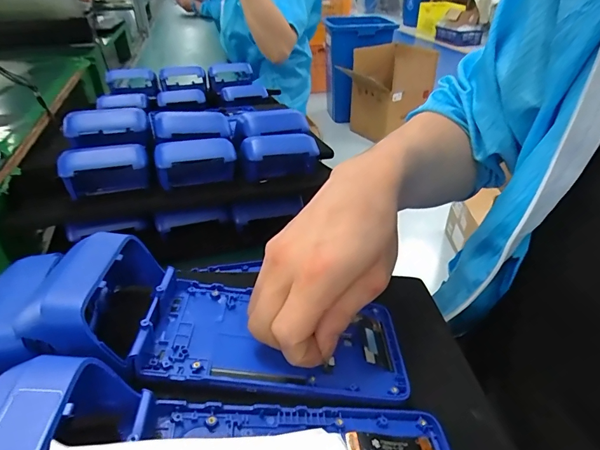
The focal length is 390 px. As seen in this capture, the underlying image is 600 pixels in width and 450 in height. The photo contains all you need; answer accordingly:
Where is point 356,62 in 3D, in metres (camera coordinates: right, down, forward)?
(0.368, -1.064, 2.537)

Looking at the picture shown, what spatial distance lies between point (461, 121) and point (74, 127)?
380 millimetres

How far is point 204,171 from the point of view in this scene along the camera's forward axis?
40.4cm

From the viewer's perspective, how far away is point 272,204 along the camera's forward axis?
42.4 cm

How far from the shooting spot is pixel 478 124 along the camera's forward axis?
0.340m

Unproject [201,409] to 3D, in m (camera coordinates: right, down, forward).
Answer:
(-0.052, 0.097, 0.205)

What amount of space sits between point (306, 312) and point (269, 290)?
0.030 m

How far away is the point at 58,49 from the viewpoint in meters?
0.975

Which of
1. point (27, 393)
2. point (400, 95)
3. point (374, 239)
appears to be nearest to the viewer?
point (27, 393)

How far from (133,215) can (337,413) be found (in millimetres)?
289

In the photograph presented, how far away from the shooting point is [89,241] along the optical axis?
0.247 metres

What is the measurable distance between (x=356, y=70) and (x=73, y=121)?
2.371 meters

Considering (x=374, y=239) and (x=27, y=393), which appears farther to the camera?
(x=374, y=239)

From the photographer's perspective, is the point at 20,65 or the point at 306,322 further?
the point at 20,65

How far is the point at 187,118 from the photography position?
1.371 ft

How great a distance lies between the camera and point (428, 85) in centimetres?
256.2

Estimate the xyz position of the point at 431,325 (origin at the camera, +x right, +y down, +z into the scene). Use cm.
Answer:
(10.5, 8.1, 31.1)

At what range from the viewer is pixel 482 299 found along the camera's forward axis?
296 millimetres

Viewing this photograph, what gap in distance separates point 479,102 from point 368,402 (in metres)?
0.268

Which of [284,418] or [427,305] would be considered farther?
[427,305]

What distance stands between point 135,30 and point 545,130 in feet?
6.156

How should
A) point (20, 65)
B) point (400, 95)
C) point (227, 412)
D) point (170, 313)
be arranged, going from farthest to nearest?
point (400, 95), point (20, 65), point (170, 313), point (227, 412)

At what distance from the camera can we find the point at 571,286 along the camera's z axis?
22.3cm
